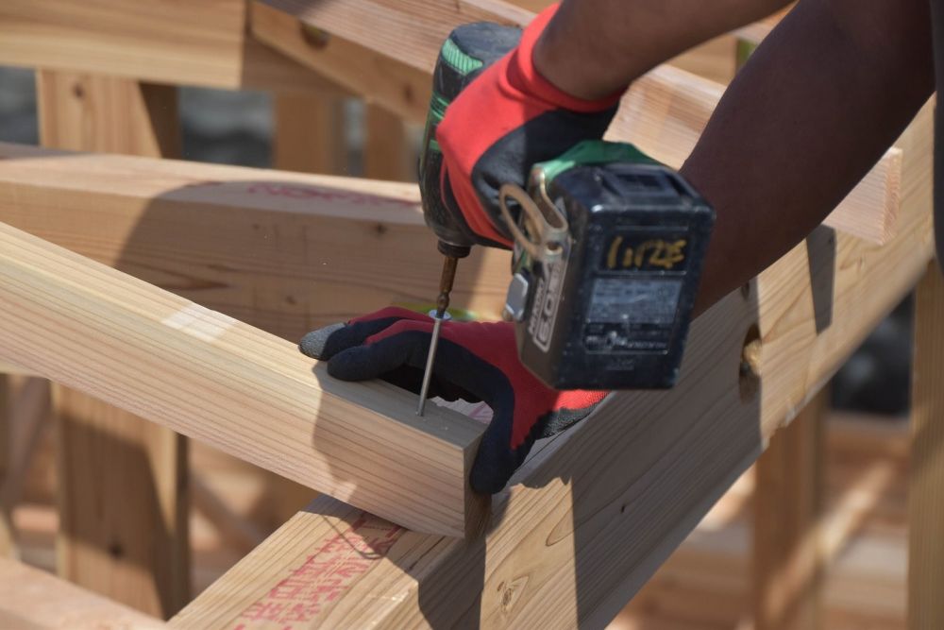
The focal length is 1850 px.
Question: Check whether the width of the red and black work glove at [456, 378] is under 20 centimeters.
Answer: Yes

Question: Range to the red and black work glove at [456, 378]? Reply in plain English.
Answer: 105.9 centimeters from the camera.

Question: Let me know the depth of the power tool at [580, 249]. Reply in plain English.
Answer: Approximately 89.7 centimeters.

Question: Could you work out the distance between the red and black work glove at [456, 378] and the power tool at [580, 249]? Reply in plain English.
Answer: ~18.6 centimeters

